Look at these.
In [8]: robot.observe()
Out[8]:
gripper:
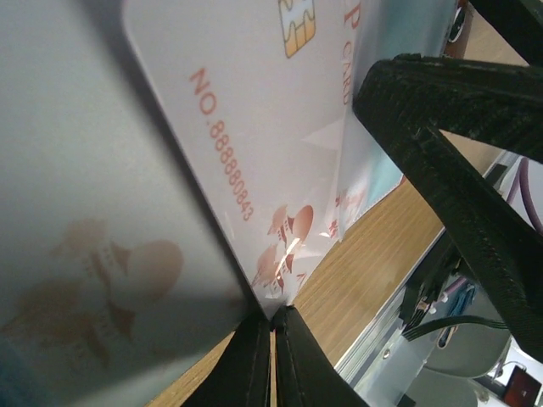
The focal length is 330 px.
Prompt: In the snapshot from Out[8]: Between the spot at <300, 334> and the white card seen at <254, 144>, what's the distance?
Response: 0.044 m.

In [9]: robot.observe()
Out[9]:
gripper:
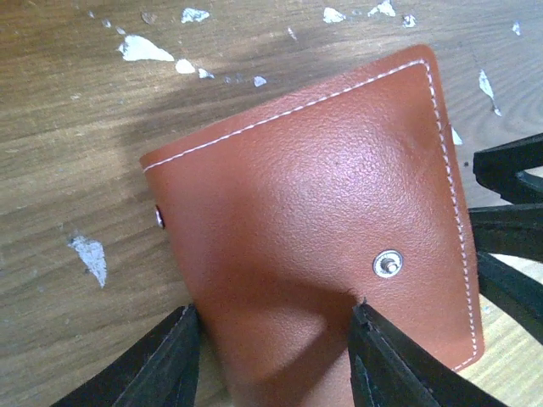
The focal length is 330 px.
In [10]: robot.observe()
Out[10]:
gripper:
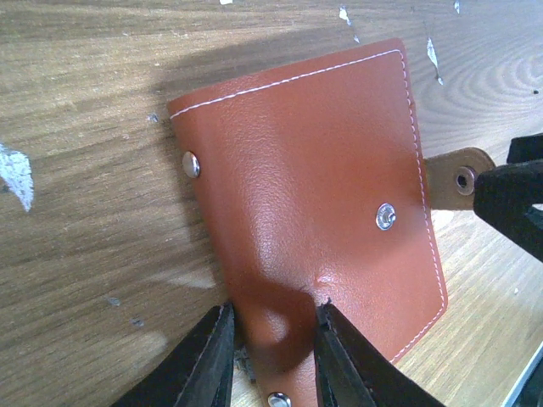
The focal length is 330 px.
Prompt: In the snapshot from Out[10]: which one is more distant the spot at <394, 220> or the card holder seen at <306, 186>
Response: The spot at <394, 220>.

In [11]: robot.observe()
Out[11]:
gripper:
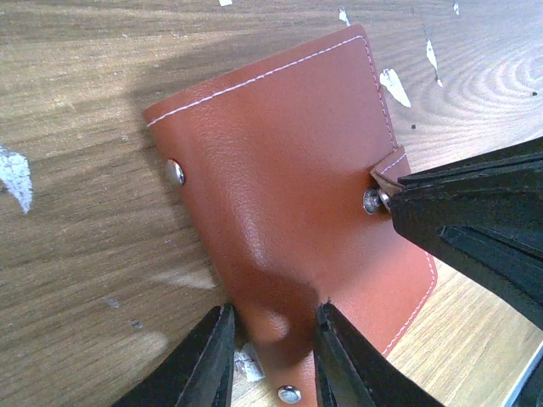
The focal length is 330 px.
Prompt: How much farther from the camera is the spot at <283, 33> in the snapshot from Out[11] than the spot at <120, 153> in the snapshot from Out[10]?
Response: 0.026 m.

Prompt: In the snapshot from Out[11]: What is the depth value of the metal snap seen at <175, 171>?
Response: 0.078 m.

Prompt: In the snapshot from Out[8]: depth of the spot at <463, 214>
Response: 0.077 m.

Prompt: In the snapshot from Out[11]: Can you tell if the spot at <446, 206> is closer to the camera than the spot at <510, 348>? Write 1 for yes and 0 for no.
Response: 1

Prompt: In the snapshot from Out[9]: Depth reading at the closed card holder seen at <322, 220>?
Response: 0.084 m.

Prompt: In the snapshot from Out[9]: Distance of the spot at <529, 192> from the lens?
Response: 0.123 m.

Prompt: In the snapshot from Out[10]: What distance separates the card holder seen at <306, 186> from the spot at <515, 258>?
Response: 0.200 m.

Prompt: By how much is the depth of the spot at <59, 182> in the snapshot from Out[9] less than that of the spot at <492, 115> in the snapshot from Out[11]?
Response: 0.108 m.

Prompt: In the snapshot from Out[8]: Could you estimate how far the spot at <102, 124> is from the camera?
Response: 0.037 m.

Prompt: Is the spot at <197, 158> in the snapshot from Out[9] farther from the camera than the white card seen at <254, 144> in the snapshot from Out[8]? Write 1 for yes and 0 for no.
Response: 1

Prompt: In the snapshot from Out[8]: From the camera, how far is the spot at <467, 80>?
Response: 0.061 m.

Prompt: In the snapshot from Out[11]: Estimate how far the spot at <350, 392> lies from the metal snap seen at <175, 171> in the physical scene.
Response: 0.059 m.

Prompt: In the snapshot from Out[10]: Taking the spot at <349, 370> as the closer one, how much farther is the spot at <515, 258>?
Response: 0.155 m.

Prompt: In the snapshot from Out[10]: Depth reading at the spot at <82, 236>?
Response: 0.077 m.

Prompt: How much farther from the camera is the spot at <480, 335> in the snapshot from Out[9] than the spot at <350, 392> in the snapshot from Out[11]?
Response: 0.044 m.

